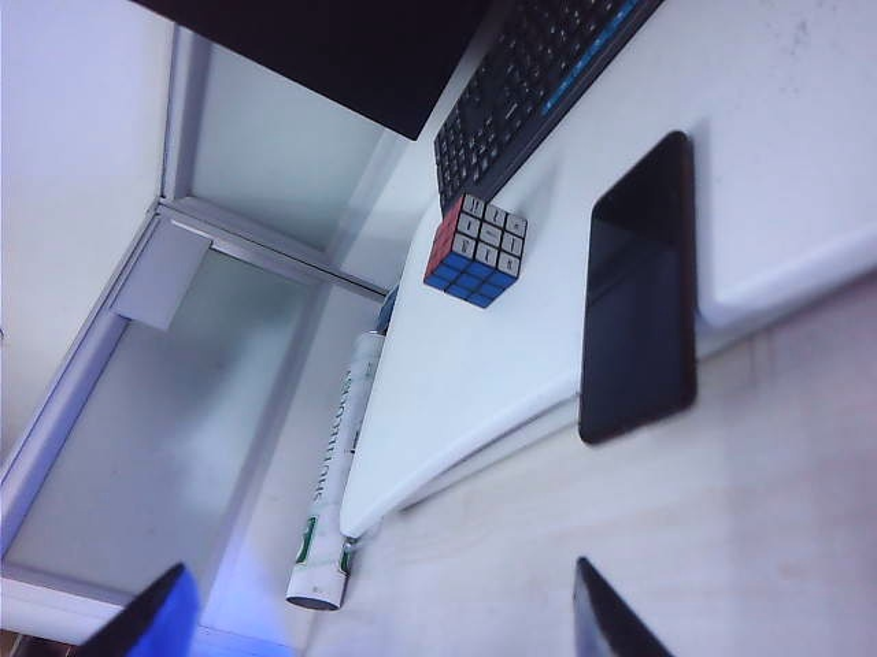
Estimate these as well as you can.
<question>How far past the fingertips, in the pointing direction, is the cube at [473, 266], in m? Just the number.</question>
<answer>0.359</answer>
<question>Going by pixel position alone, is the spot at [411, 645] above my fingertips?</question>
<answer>no</answer>
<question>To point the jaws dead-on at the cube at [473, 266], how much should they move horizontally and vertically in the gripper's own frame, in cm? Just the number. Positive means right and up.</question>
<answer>2.2, -12.3</answer>
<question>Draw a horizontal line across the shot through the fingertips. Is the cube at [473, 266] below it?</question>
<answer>no</answer>
